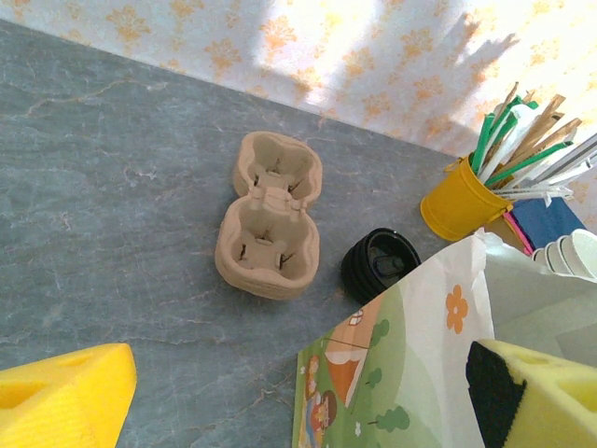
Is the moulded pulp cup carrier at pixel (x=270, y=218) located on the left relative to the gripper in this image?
Yes
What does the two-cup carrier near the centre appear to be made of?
Moulded paper pulp.
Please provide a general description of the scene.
A dark grey, marble-patterned surface stands against a pale wall with an orange floral pattern. A two-cup carrier rests near the centre, with black round items beside it and a container of stirrers and straws towards the upper right. An open bag with a colourful printed design occupies the lower right, and yellow gripper fingers are visible at the lower edges.
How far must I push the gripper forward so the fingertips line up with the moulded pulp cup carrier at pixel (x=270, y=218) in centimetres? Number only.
30.5
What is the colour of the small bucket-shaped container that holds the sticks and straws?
The container is yellow.
